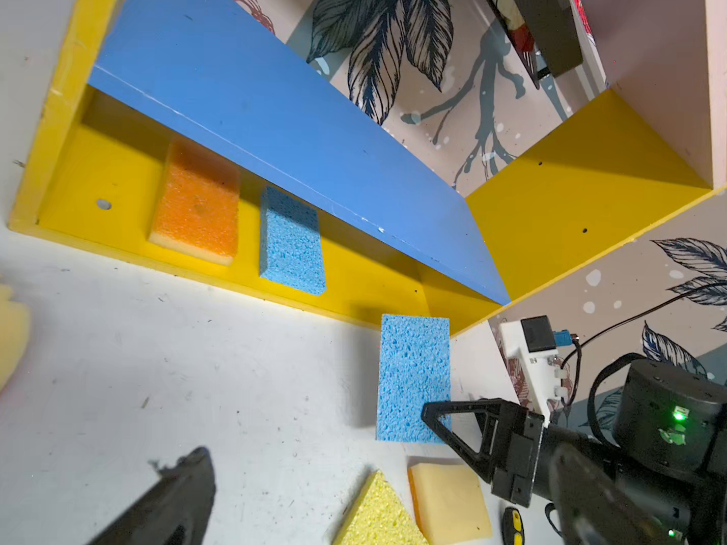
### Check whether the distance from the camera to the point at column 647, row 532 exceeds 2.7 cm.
yep

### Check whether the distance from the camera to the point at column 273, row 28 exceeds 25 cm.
yep

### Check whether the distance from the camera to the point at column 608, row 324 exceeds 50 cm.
yep

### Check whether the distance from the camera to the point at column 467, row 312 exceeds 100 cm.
nope

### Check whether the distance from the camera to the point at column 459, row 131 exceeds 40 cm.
yep

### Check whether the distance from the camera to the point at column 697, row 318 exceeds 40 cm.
yep

